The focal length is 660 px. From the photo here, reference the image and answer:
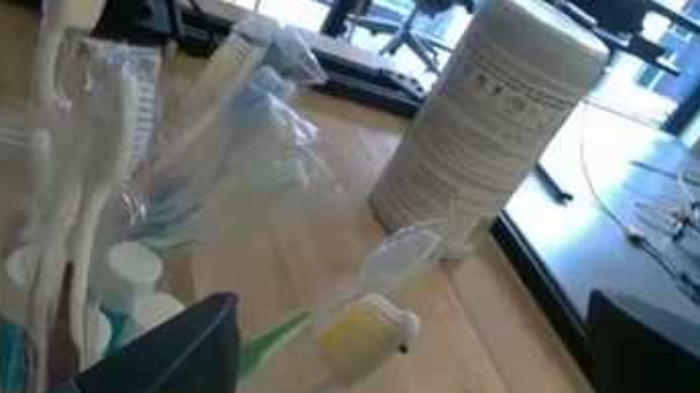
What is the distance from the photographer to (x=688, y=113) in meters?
5.273

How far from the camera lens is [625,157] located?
4490 mm

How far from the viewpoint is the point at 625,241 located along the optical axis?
10.770 ft

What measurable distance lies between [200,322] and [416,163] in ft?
1.525

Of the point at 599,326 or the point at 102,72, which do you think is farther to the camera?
the point at 102,72

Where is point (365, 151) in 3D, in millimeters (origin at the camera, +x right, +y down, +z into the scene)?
(16, -46, 676)

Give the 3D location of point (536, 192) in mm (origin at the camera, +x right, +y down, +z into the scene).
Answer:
(943, -20, 3299)

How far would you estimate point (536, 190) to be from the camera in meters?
3.324

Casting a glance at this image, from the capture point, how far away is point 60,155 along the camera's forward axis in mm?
179

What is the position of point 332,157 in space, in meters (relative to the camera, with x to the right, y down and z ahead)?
(-0.016, -0.037, 0.637)

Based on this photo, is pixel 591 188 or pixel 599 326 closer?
pixel 599 326

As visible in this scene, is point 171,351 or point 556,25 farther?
point 556,25

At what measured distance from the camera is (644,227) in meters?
3.544

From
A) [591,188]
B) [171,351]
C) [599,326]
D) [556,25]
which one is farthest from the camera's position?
[591,188]

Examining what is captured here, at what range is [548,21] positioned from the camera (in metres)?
0.472

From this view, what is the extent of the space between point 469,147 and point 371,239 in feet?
0.367

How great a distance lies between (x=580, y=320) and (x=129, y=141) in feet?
1.559

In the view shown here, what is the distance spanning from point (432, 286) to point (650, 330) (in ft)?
1.489

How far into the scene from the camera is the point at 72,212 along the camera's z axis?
0.183m

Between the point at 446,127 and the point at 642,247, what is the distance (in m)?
3.130

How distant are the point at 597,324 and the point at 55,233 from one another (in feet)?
0.477

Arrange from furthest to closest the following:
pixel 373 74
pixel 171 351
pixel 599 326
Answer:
1. pixel 373 74
2. pixel 599 326
3. pixel 171 351

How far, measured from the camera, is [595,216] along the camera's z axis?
132.13 inches
